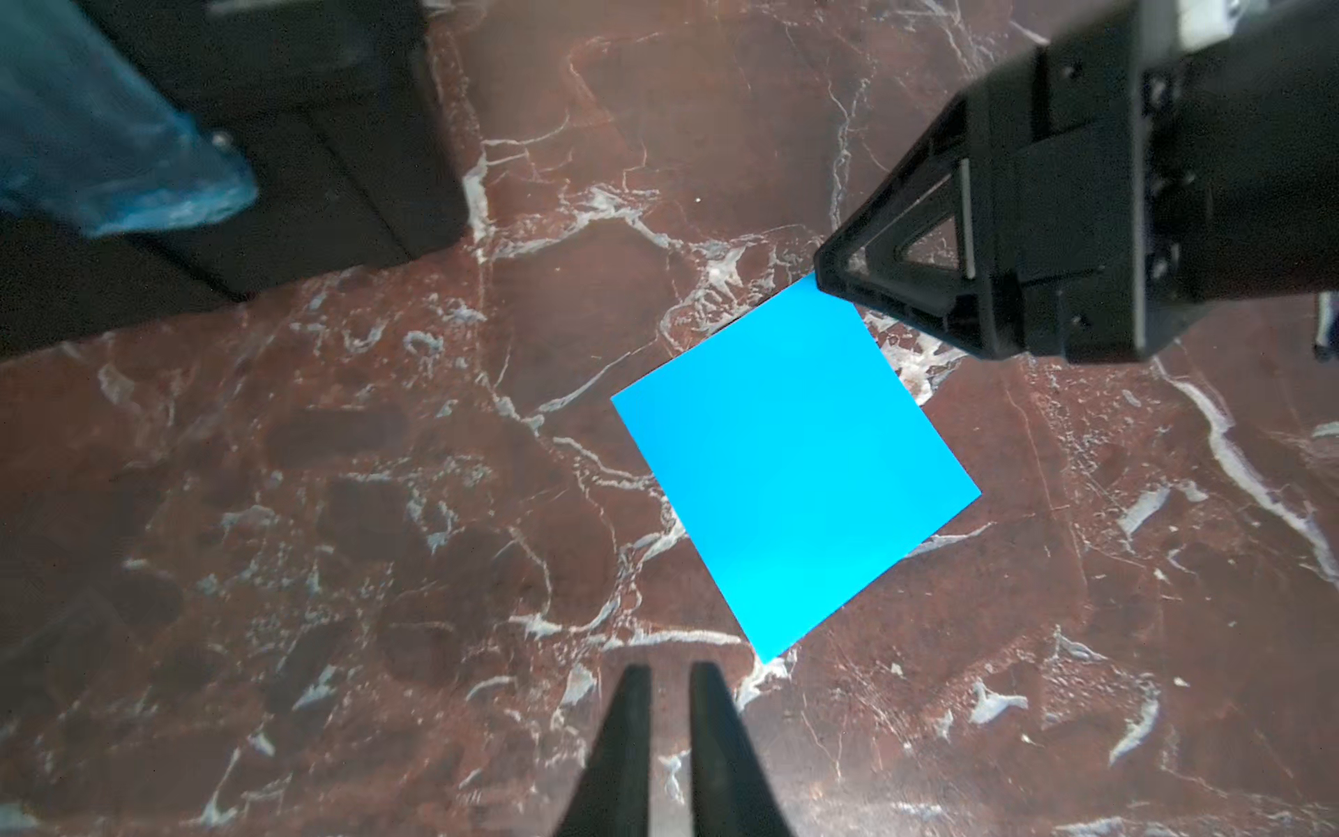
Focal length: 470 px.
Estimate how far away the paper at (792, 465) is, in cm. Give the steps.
Physical span ≈ 11.9 cm
Opposite edges: (687, 531), (908, 394)
Span in pixels = sqrt((908 - 687)^2 + (531 - 394)^2) = 260 px
Distance = focal length * physical span / span in pixels = 470 * 11.9 / 260 = 21.5 cm
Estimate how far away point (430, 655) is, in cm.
17.5
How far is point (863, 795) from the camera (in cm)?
17.7
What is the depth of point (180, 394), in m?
0.189
